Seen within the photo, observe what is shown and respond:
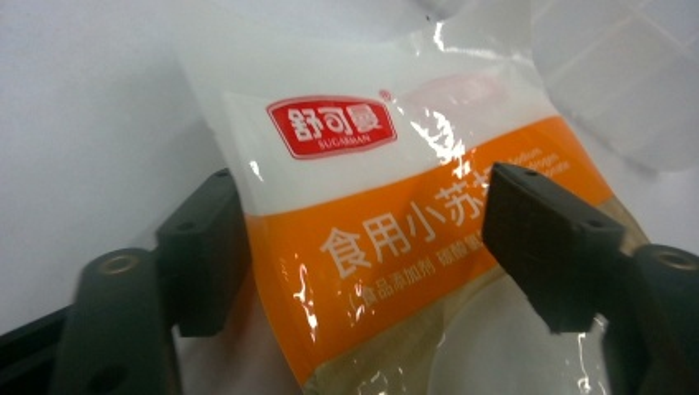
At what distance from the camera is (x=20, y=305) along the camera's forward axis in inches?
3.17

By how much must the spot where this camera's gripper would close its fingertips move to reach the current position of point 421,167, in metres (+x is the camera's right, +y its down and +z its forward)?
(0.013, -0.012, 0.003)

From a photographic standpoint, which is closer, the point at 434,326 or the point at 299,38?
the point at 434,326

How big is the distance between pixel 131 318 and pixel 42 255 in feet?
0.174

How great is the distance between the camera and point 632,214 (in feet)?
0.557

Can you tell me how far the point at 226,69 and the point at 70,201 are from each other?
2.43 inches

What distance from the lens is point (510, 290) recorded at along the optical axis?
11.7 cm

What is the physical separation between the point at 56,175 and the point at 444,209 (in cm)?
10.8

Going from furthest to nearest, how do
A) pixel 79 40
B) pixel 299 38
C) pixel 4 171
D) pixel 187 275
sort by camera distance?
pixel 299 38, pixel 79 40, pixel 4 171, pixel 187 275

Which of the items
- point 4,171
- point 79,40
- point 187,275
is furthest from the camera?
point 79,40

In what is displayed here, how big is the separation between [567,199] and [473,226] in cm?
3.4

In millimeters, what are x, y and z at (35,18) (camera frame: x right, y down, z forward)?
(-97, -55, 109)

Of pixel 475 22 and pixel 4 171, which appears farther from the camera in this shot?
pixel 475 22

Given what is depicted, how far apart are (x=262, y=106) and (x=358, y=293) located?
0.196 ft

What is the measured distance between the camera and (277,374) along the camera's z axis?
8.9cm

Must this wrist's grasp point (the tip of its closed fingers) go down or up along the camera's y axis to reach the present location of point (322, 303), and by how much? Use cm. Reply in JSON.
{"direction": "down", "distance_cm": 2.4}

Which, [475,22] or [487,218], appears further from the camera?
[475,22]

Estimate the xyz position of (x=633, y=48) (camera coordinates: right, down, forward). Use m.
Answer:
(0.114, -0.060, 0.142)

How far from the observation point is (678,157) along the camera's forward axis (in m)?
0.169

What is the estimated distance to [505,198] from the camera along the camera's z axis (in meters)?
0.091

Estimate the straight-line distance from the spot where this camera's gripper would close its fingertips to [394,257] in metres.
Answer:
0.019

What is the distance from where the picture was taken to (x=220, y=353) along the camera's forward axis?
9.0 cm

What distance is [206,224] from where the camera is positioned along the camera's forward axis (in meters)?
0.070

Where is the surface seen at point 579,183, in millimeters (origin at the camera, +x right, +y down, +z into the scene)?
(85, -5, 132)

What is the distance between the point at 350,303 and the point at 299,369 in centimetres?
1.9

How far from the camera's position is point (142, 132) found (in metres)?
0.106

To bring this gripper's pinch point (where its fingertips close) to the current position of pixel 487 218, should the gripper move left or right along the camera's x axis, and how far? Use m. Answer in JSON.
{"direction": "right", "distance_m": 0.028}
